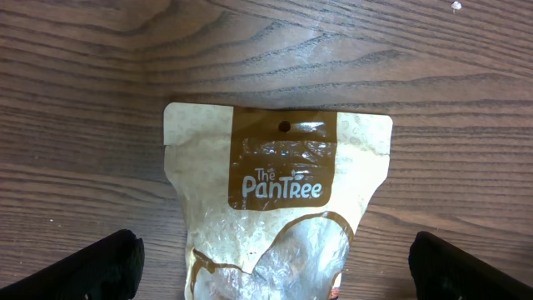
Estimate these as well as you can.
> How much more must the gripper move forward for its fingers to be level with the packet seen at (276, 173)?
~7.8 cm
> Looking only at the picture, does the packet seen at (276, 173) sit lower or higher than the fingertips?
Higher
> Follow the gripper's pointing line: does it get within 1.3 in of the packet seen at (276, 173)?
Yes
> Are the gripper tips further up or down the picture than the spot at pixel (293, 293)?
Up
